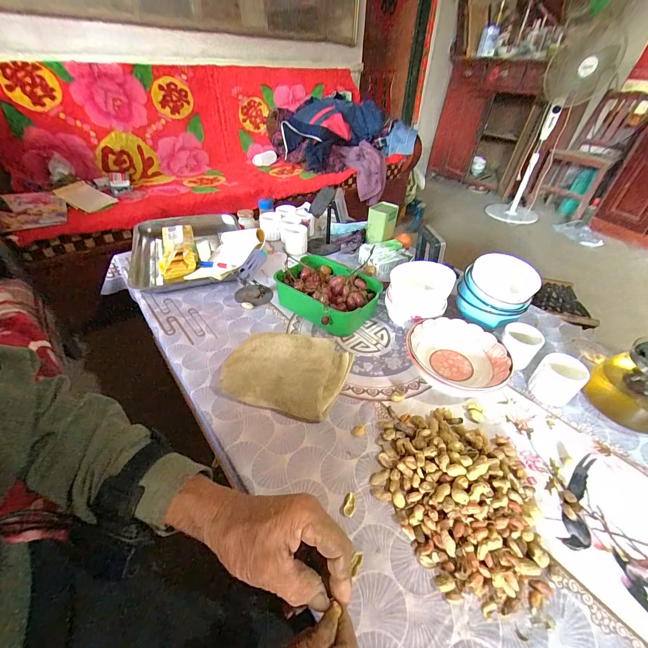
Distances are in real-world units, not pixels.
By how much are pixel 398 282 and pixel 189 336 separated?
0.447 meters

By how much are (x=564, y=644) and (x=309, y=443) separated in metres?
0.337

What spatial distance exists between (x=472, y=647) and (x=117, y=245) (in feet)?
4.714

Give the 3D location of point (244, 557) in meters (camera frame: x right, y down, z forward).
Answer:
(-0.062, 0.181, 0.238)

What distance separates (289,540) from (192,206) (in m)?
1.471

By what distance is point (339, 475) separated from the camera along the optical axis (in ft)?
1.397

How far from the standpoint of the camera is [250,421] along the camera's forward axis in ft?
1.583

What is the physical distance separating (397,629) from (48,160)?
6.356 feet

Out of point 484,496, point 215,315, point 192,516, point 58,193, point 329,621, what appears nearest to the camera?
point 329,621

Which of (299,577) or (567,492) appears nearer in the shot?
(299,577)

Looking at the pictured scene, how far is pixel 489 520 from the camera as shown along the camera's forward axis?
364 mm

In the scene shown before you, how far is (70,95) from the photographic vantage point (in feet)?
4.804

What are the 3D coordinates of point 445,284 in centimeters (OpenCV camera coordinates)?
(24.7, -8.2, 62.4)

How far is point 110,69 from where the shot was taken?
4.838 feet

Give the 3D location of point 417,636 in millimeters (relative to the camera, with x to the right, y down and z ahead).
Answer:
(94, 314, 308)

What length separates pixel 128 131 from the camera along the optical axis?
1.586m

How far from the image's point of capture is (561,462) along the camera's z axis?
44.9 centimetres

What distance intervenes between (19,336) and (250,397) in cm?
80.2

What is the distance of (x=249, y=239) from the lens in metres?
0.819

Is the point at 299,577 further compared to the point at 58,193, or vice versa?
the point at 58,193

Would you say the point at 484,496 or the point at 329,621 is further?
the point at 484,496

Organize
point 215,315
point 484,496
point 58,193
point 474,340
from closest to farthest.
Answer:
point 484,496, point 474,340, point 215,315, point 58,193

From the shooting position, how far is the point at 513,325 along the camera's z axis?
0.589 meters
